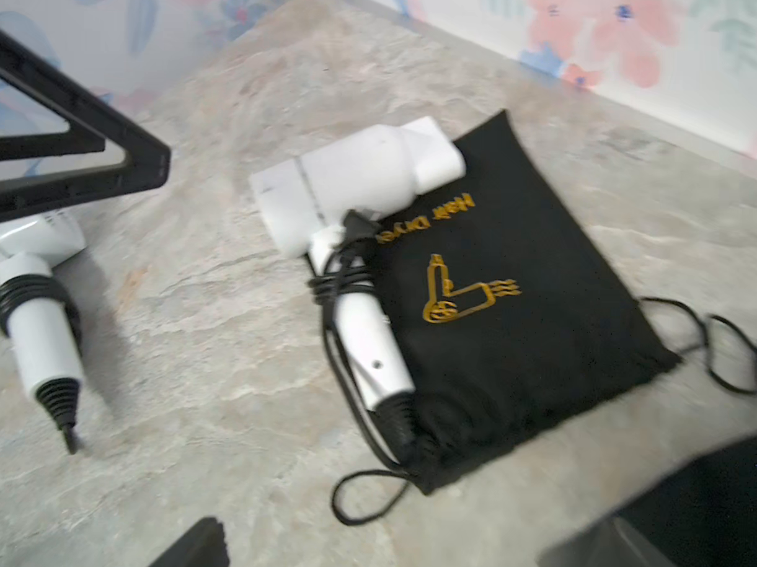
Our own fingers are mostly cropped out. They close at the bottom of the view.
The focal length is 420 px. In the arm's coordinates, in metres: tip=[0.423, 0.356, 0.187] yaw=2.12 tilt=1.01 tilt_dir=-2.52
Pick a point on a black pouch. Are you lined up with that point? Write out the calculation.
Black pouch: at (522, 330)
Where the gripper would land, going straight down: (448, 560)
Gap right in the image ≈ 0.054 m
Gap up in the image ≈ 0.127 m
Image right, in the arm's axes = (cos(yaw), sin(yaw)) = (cos(2.12), sin(2.12)) = (-0.522, 0.853)
Image up, in the arm's axes = (-sin(yaw), cos(yaw)) = (-0.853, -0.522)
Move = gap right × image right + gap up × image up = 0.054 × (-0.522, 0.853) + 0.127 × (-0.853, -0.522) = (-0.137, -0.020) m
New position = tip + move = (0.423, 0.356) + (-0.137, -0.020) = (0.286, 0.336) m
Length of the move = √((-0.137)² + (-0.020)²) = 0.138 m
Lined up (within 0.02 m)? 0.138 ≥ 0.02, so no
